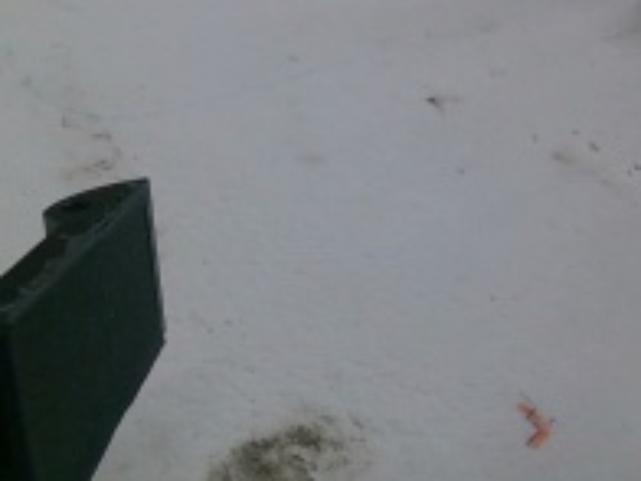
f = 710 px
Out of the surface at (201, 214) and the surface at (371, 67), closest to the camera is the surface at (201, 214).
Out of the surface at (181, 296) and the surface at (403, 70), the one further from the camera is the surface at (403, 70).
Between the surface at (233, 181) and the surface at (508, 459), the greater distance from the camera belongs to the surface at (233, 181).
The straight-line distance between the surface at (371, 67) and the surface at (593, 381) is 15.7 centimetres.
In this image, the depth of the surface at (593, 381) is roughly 16.2 centimetres.
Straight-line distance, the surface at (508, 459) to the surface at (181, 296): 8.4 centimetres.
